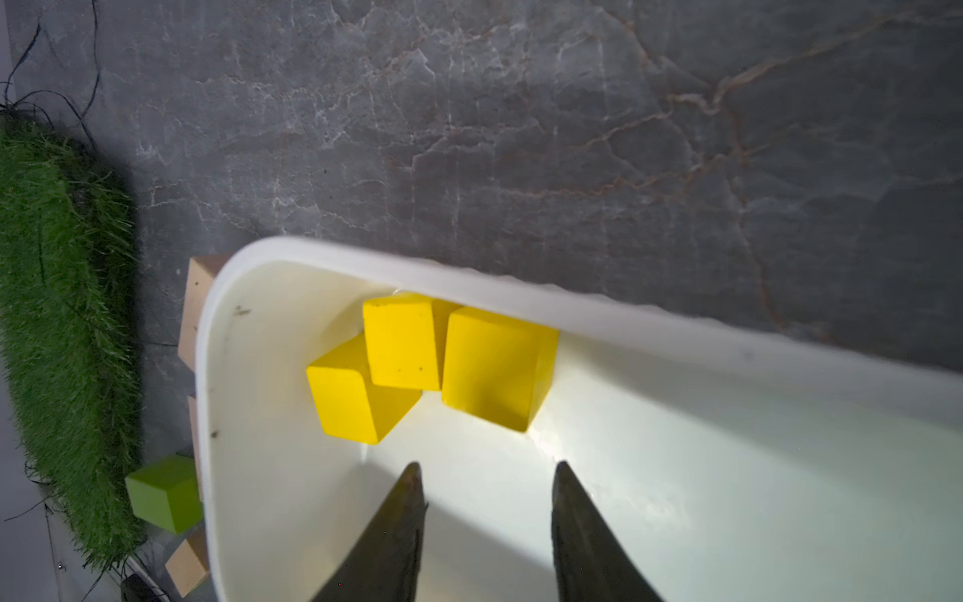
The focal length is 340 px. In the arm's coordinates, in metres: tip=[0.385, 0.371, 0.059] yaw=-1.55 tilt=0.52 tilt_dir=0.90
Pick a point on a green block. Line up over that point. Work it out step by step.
Green block: at (164, 492)
Going straight down, the gripper lands at: (527, 417)
Error right in the image ≈ -0.238 m
Error up in the image ≈ -0.092 m
Image right, in the arm's axes = (cos(yaw), sin(yaw)) = (cos(-1.55), sin(-1.55)) = (0.021, -1.000)
Image up, in the arm's axes = (-sin(yaw), cos(yaw)) = (1.000, 0.021)
Move = error right * image right + error up * image up = -0.238 * (0.021, -1.000) + (-0.092) * (1.000, 0.021) = (-0.097, 0.236) m
Goal = tip + move = (0.385, 0.371) + (-0.097, 0.236) = (0.288, 0.607) m
Length of the move = sqrt((-0.097)^2 + 0.236^2) = 0.255 m
Already lined up (within 0.02 m)? 0.255 >= 0.02, so no
